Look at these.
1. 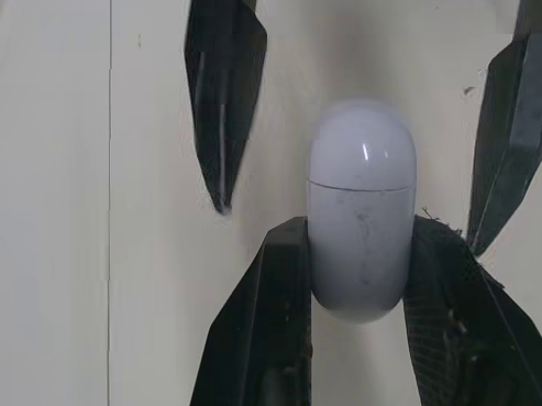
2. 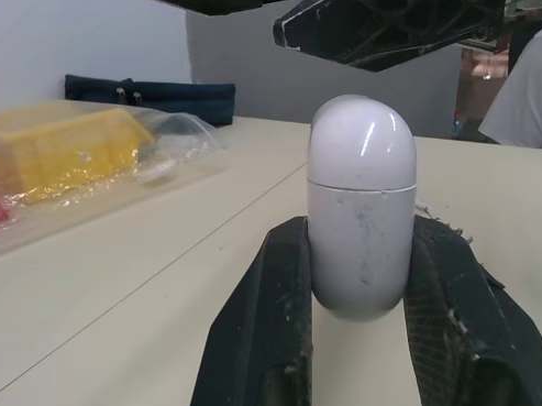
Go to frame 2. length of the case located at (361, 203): 44 millimetres
